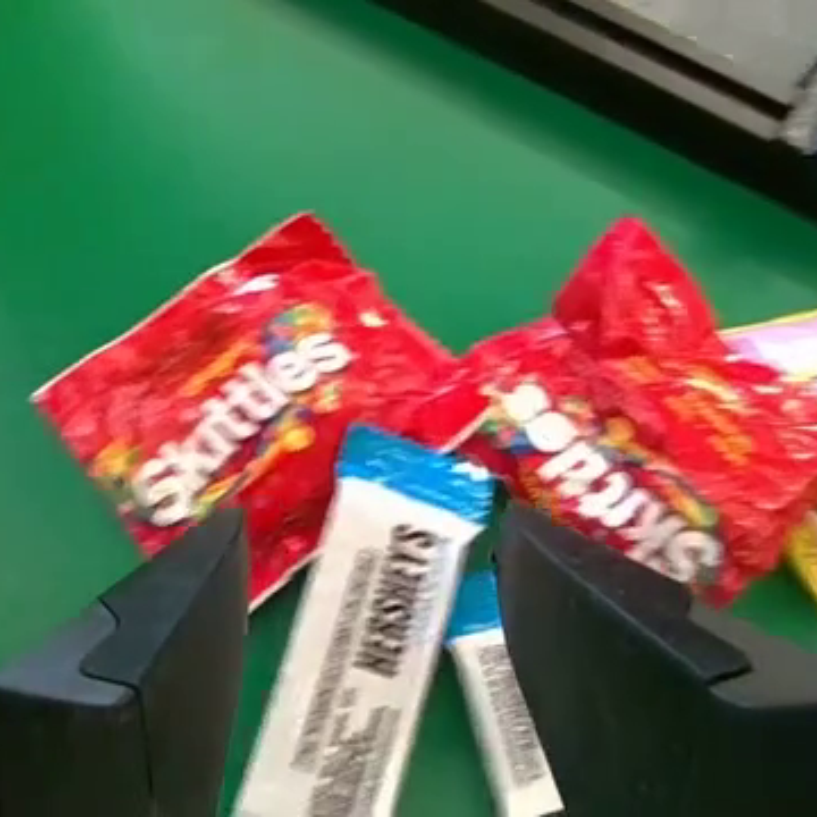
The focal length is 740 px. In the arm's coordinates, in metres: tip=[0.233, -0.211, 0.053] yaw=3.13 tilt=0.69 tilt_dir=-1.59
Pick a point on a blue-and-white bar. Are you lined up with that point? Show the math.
Blue-and-white bar: pixel (371, 595)
Going straight down, the gripper lands at: (362, 572)
Gap right in the picture ~ 0.001 m
Gap up in the picture ~ -0.005 m
Picture right, in the arm's axes = (cos(yaw), sin(yaw)) = (cos(3.13), sin(3.13)) = (-1.000, 0.012)
Picture up, in the arm's axes = (-sin(yaw), cos(yaw)) = (-0.012, -1.000)
Move = gap right * picture right + gap up * picture up = 0.001 * (-1.000, 0.012) + (-0.005) * (-0.012, -1.000) = (-0.001, 0.005) m
New position = tip + move = (0.233, -0.211) + (-0.001, 0.005) = (0.232, -0.206) m
Distance to move = sqrt((-0.001)**2 + 0.005**2) = 0.005 m
Lined up (within 0.02 m)? 0.005 < 0.02, so yes
